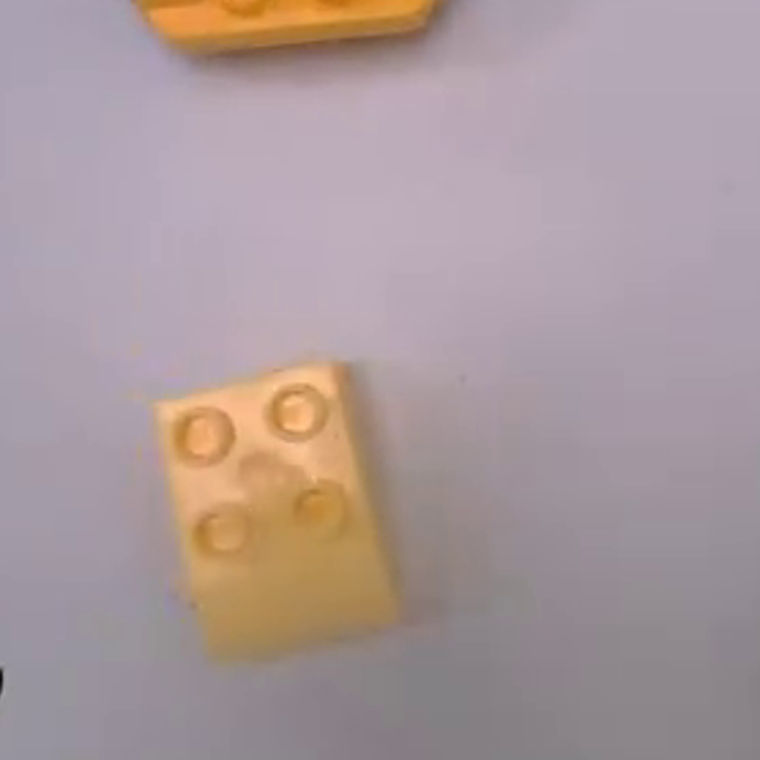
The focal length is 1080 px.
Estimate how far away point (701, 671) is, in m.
0.192
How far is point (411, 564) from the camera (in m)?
0.194
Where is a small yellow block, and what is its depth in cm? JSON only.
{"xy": [277, 518], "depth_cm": 17.5}
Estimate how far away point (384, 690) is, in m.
0.191
